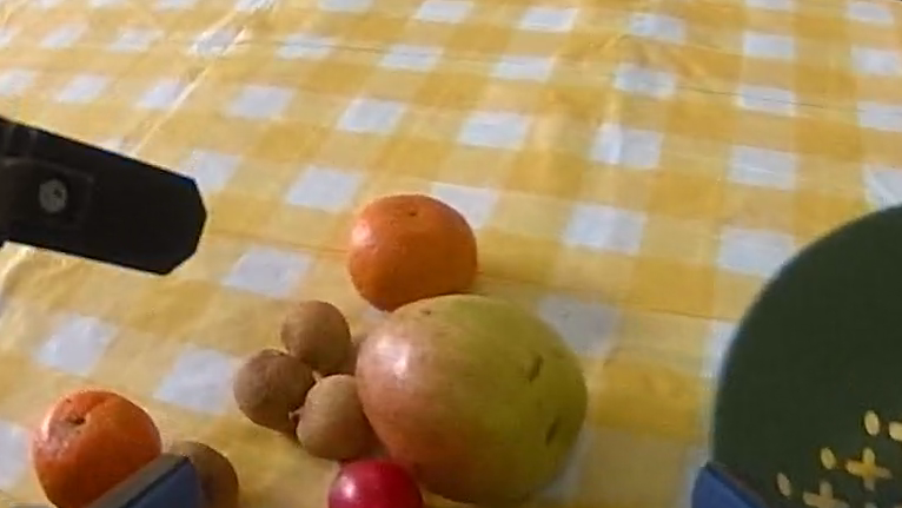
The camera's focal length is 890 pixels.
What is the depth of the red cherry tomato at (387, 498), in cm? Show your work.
Physical span ≈ 2.9 cm
Endpoints: (329, 489), (425, 505)
Apparent span = sqrt((425 - 329)^2 + (505 - 489)^2) = 97 px
Distance = focal length * physical span / apparent span = 890 * 2.9 / 97 = 26.6 cm
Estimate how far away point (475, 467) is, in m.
0.239
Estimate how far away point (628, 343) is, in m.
0.312
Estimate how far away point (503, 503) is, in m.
0.252
